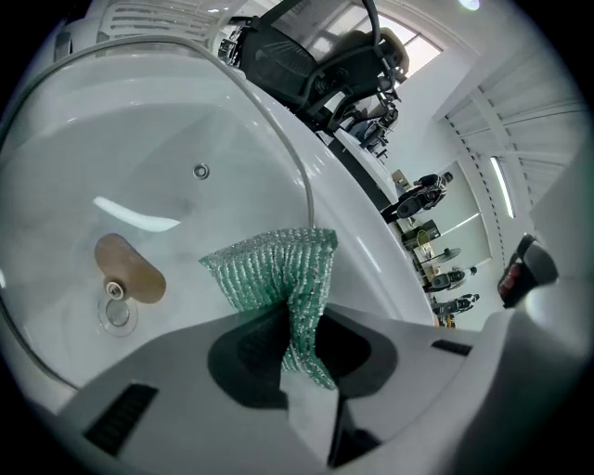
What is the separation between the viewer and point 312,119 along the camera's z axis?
0.840 metres

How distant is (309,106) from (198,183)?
1008mm

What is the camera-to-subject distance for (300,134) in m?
0.126

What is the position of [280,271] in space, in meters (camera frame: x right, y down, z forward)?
(-0.012, 0.024, 0.094)

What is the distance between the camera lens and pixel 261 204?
0.408ft

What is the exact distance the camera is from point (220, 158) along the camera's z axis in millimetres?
120

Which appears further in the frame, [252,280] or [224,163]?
[224,163]

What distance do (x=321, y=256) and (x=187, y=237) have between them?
6.94 inches

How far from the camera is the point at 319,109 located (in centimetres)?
76.3

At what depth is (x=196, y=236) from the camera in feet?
0.531

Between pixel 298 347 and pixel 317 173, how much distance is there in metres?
0.146

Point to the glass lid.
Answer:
[185, 121]

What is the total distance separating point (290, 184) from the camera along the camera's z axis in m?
0.106

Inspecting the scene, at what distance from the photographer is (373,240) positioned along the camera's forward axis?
12.3 cm

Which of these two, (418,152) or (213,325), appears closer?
(213,325)

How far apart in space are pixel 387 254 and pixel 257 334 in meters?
0.131

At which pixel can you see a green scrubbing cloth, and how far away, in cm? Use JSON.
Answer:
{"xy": [279, 264], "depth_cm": 9.5}

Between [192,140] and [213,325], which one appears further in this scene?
[192,140]

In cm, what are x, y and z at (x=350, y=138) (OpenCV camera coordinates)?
(26.2, -49.2, 59.7)
